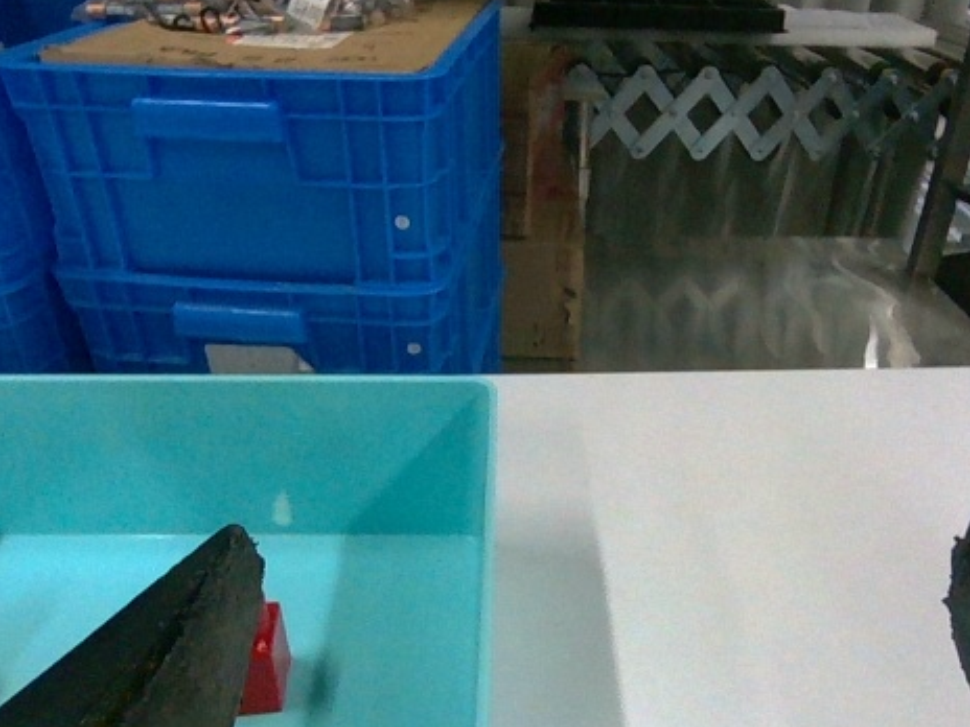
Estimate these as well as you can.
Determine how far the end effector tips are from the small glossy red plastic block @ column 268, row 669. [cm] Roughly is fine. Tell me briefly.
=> 30 centimeters from the fingertips.
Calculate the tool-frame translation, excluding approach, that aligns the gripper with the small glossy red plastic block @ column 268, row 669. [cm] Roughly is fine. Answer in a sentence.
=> Shift 12 centimeters to the left and 22 centimeters down.
